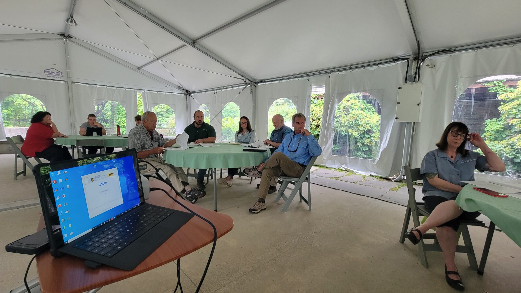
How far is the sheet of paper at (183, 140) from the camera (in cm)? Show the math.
Opposite edges: (184, 131), (184, 149)
Physical size across the view: about 22.3 cm
Size in pixels = 149 - 131 = 18 px
Focal length: about 210 px
Depth = focal length * physical size / size in pixels = 210 * 22.3 / 18 = 260.2 cm
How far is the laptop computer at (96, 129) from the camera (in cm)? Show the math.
Opposite edges: (86, 131), (102, 131)
Physical size across the view: about 33.1 cm
Size in pixels = 102 - 86 = 16 px
Depth = focal length * physical size / size in pixels = 210 * 33.1 / 16 = 434.4 cm
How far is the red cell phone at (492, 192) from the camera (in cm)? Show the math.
Opposite edges: (473, 187), (506, 197)
Physical size across the view: about 19.7 cm
Size in pixels = sqrt((506 - 473)^2 + (197 - 187)^2) = 34 px
Depth = focal length * physical size / size in pixels = 210 * 19.7 / 34 = 121.7 cm
